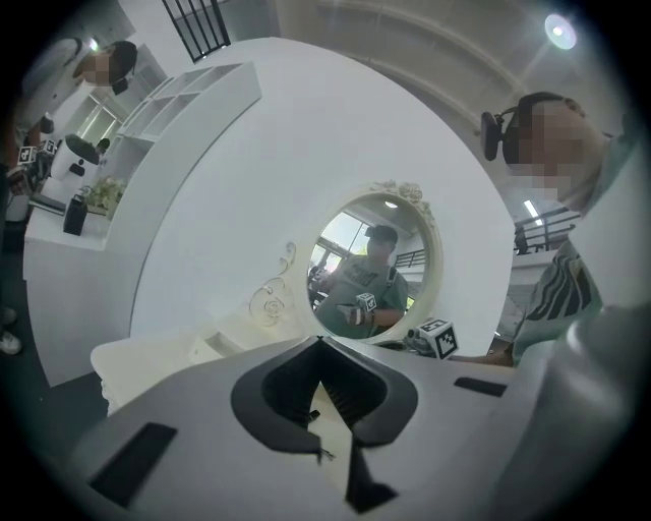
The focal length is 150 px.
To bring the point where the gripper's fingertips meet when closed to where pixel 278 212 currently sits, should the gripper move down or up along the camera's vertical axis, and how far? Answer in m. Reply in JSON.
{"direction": "up", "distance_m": 0.235}

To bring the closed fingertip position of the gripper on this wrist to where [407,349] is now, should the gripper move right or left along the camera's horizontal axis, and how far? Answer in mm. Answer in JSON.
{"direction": "right", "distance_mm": 173}

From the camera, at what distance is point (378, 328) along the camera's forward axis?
51.2cm

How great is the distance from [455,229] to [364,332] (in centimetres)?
58.4

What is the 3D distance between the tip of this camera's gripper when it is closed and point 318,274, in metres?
0.421

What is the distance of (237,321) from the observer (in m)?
0.488

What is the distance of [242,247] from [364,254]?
1.470 ft

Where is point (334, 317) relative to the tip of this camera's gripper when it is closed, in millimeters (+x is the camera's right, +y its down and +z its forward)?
(29, 145, 404)

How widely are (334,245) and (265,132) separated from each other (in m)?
0.643

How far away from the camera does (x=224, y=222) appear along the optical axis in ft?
1.765

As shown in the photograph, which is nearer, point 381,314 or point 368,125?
point 381,314

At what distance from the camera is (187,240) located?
0.532 m

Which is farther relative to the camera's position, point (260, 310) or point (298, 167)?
point (298, 167)

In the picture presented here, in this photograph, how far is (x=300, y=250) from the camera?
19.95 inches

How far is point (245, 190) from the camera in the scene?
55.1 cm

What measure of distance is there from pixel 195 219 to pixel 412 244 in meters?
0.907

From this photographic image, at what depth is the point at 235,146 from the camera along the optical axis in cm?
57.5

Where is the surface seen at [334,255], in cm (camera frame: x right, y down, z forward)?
(3.7, -1.8, 53.8)

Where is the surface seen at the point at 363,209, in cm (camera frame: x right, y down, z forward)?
(15.2, -19.7, 55.4)

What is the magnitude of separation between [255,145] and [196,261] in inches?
22.70

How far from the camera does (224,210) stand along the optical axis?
54.3 cm

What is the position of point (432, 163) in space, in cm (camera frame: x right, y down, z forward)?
(53.1, -47.6, 57.8)

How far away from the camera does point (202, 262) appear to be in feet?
1.716

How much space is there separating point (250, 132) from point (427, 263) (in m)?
0.995
